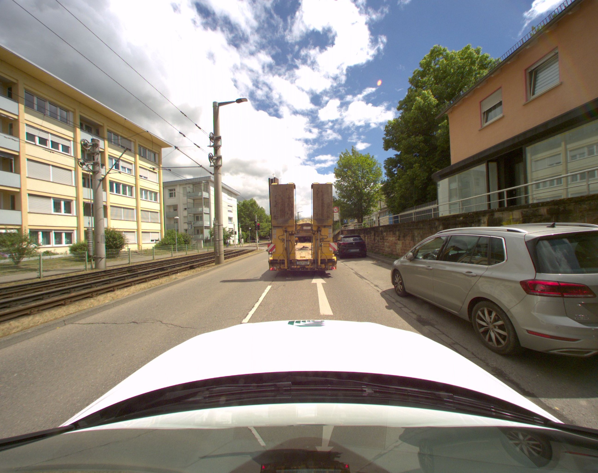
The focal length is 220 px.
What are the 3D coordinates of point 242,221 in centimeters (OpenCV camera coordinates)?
(-1711, -370, 6334)

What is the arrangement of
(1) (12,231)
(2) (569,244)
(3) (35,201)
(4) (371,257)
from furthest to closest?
(3) (35,201)
(1) (12,231)
(4) (371,257)
(2) (569,244)

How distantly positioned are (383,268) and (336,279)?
3.17m

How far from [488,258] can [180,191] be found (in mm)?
53399

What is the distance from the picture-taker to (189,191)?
45.5 metres

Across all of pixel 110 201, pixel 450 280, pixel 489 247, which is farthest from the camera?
pixel 110 201

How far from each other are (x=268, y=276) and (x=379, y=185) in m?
18.9

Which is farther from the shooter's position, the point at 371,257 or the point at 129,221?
the point at 129,221

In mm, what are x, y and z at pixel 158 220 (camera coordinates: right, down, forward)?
(-19328, -1892, 29824)

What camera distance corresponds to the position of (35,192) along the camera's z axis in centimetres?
1728

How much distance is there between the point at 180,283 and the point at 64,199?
67.6 ft

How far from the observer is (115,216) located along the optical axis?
23.9 m

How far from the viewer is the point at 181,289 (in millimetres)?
6787

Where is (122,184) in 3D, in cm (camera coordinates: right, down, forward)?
(-2008, -556, 2492)

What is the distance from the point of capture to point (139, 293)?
19.3 feet

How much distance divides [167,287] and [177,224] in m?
47.9

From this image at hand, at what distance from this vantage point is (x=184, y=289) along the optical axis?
6769 millimetres

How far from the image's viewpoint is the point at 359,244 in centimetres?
1466

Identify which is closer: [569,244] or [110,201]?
[569,244]

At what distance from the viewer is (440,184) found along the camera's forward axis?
41.8 feet

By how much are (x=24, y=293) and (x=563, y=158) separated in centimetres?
1833

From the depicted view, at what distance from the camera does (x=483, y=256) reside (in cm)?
305

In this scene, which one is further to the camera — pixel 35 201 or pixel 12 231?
pixel 35 201
